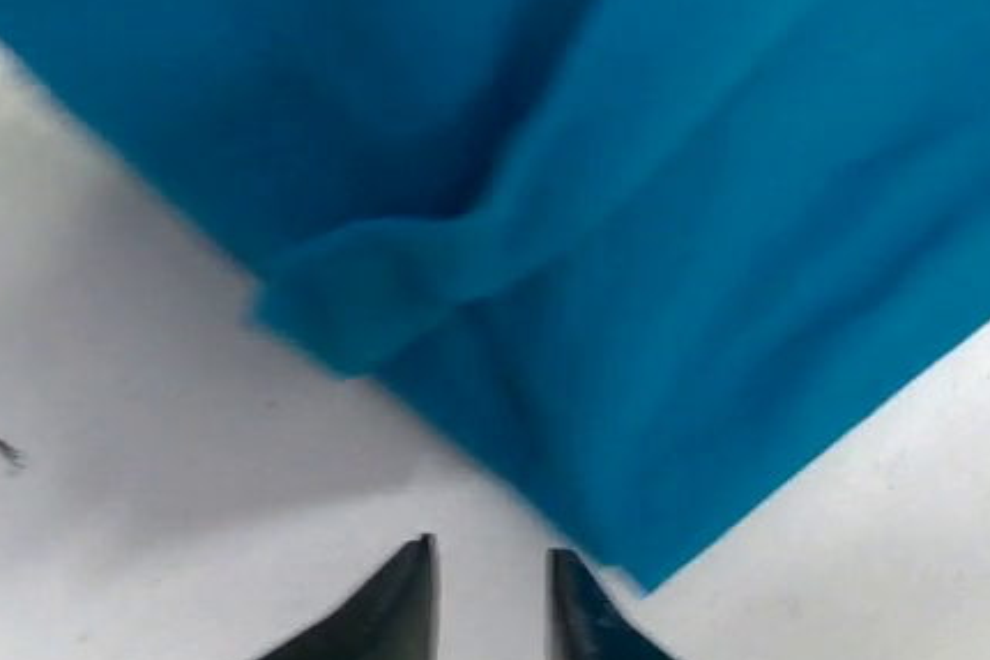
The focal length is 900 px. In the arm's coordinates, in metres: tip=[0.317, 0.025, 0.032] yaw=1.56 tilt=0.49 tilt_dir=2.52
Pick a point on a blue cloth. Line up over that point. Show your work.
Blue cloth: at (645, 182)
Where the gripper would land: (457, 493)
Gap right in the image ≈ 0.030 m
Gap up in the image ≈ 0.057 m
Image right, in the arm's axes = (cos(yaw), sin(yaw)) = (cos(1.56), sin(1.56)) = (0.011, 1.000)
Image up, in the arm's axes = (-sin(yaw), cos(yaw)) = (-1.000, 0.011)
Move = gap right * image right + gap up * image up = 0.030 * (0.011, 1.000) + 0.057 * (-1.000, 0.011) = (-0.057, 0.031) m
New position = tip + move = (0.317, 0.025) + (-0.057, 0.031) = (0.260, 0.056) m
Distance to move = sqrt((-0.057)^2 + 0.031^2) = 0.065 m
Lined up before moving (within 0.02 m)? 0.065 >= 0.02, so no
